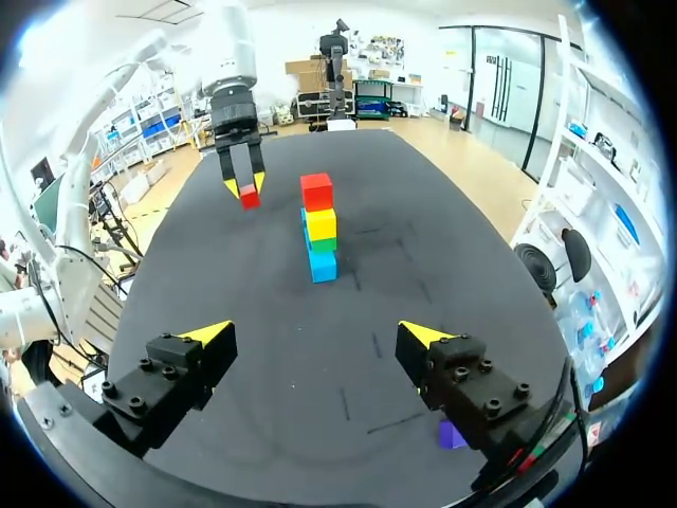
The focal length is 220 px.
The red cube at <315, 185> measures 3.0 centimeters across.
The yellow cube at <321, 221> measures 2.9 centimeters across.
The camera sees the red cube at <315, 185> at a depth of 22.1 centimeters.
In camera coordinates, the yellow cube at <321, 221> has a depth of 23.4 centimeters.
